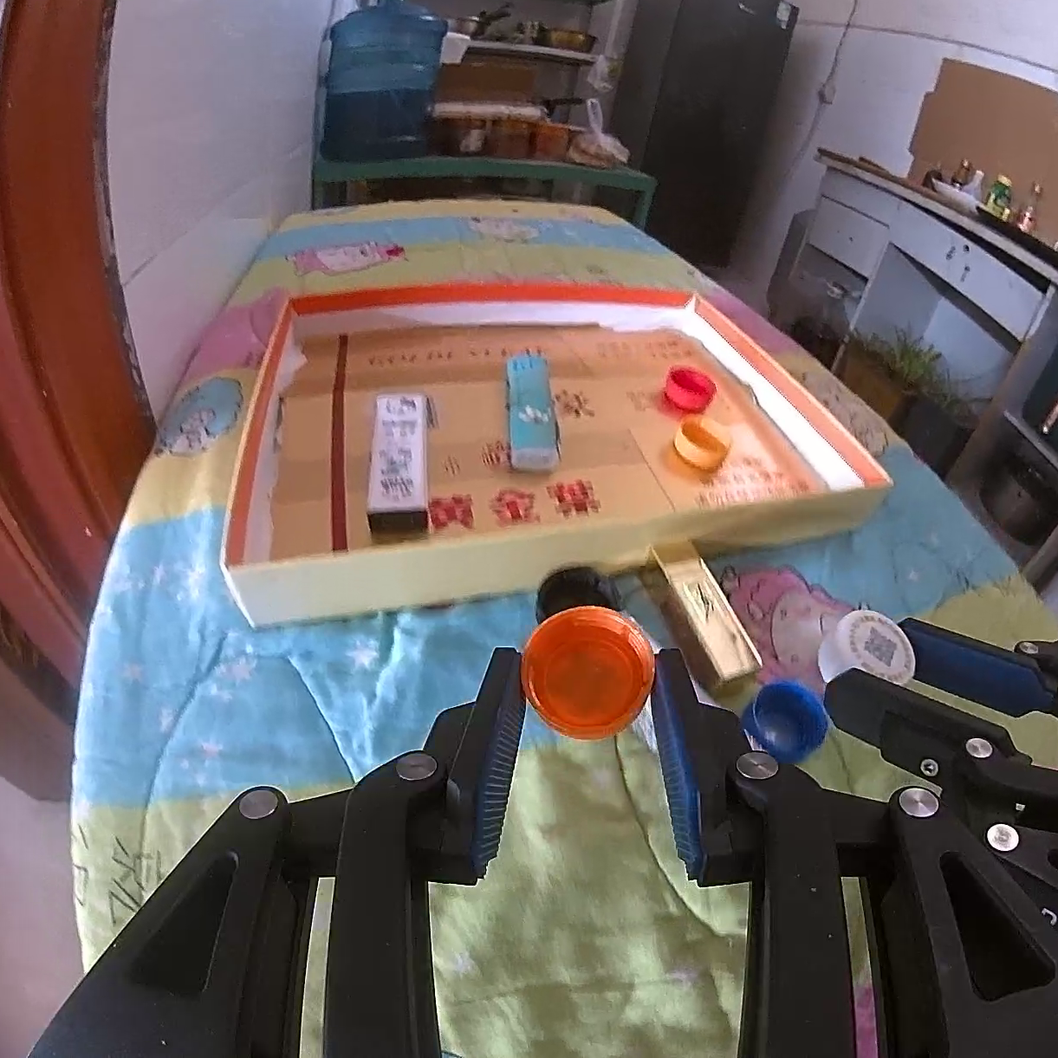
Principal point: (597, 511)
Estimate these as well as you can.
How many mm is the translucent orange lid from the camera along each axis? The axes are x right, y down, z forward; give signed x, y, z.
(0, 34, 120)
